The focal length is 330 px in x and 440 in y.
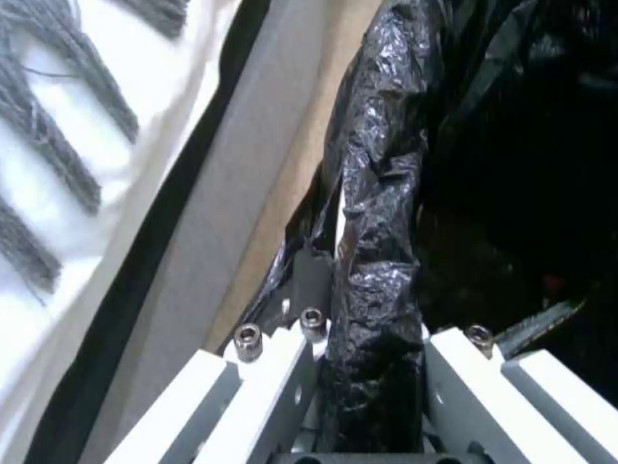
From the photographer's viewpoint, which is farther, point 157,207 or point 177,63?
point 157,207

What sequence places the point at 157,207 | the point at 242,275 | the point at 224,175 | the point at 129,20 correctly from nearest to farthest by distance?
1. the point at 129,20
2. the point at 157,207
3. the point at 224,175
4. the point at 242,275

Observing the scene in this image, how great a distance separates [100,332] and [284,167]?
0.43 meters

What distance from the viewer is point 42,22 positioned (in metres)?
0.22

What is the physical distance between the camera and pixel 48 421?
279mm

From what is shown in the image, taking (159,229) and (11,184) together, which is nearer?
(11,184)

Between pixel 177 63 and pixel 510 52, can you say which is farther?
pixel 177 63

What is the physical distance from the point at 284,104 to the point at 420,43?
554 millimetres

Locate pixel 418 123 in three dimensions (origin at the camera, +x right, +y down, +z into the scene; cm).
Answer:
(4.0, -3.0, 11.8)

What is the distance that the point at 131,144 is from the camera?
0.28m

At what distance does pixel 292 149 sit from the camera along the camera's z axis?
2.316 ft

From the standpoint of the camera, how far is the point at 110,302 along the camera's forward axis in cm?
32.9

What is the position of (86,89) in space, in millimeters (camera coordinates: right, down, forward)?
(-166, -80, 242)

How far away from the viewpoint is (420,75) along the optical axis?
0.401 ft

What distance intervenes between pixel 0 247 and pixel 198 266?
0.953 ft

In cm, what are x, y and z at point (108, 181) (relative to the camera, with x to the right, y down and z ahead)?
(-16.1, -3.0, 26.1)

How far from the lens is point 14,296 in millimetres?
213

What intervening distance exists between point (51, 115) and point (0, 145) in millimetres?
33

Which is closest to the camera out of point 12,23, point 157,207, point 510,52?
point 510,52

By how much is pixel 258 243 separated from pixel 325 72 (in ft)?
1.25

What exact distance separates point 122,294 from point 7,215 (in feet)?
0.48

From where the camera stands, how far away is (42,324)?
22.8cm

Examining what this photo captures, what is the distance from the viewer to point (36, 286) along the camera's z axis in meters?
0.22
